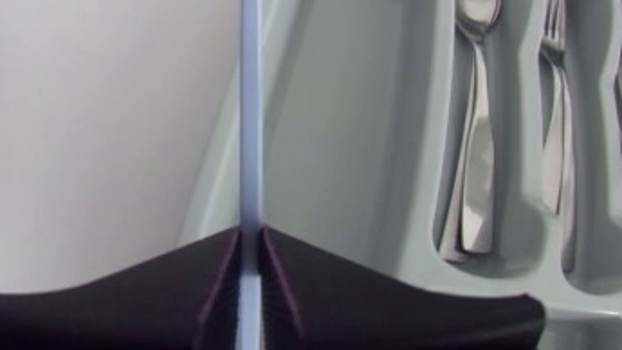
Q1. Which is the more distant of pixel [388, 46] and pixel [530, 202]?
A1. pixel [388, 46]

Q2. Tell me how far into the scene pixel [518, 91] sits, measured from the camera. Give it in centimetres. A rough figure will do. Don't use digits.
A2. twenty-one centimetres

Q3. How long would a straight line from pixel [166, 40] to pixel [473, 240] be? Give it in centimetres. A rough figure will do. Don't use digits.
A3. twenty-one centimetres

Q4. From the camera's viewpoint, is pixel [453, 116] closer in than pixel [514, 262]? Reply YES or NO.
A4. NO

Q5. the depth at pixel [473, 240]? Give it in centimetres. A rough figure will do. Don't use digits.
A5. twenty centimetres

